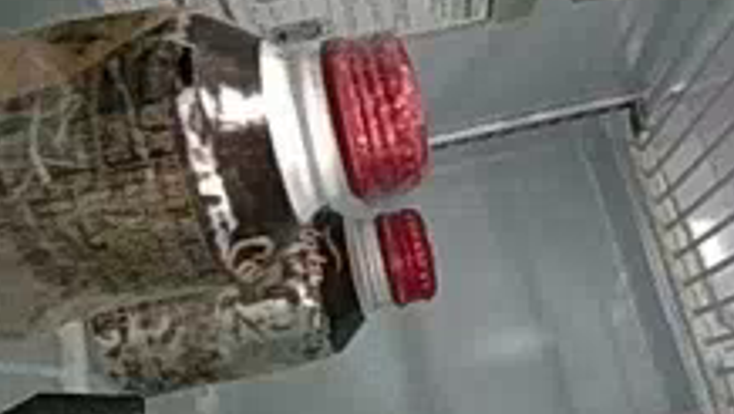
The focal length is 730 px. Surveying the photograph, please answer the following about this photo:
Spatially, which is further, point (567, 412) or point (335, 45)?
point (567, 412)

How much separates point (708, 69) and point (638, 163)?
0.103 meters

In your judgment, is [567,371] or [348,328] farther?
[567,371]

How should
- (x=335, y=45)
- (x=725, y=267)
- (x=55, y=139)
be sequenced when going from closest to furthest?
(x=55, y=139) < (x=335, y=45) < (x=725, y=267)

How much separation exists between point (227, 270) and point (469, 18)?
190mm

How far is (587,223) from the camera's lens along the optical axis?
44.1cm

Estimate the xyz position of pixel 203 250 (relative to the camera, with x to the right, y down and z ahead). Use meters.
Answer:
(-0.032, 0.009, 0.148)

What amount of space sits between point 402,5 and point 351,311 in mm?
121

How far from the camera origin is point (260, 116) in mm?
146

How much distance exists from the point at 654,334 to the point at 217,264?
342 millimetres

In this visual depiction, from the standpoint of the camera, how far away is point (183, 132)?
13.9cm

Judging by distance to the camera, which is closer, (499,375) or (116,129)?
(116,129)

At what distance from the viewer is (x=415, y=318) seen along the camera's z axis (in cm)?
43.8

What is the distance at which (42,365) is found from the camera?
0.251 m

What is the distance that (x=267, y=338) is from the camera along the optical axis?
27.1 cm

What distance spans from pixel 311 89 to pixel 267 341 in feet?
0.463

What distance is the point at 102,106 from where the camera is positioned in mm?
140

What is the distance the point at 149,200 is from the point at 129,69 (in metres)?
0.026

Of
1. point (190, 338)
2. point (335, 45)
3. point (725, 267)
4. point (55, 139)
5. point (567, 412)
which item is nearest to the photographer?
point (55, 139)

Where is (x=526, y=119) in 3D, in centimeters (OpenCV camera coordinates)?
(9.3, -5.1, 42.0)

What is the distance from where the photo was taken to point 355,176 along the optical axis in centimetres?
15.9

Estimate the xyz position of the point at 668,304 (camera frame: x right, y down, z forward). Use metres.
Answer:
(0.179, 0.058, 0.426)

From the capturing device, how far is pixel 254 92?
0.147 metres
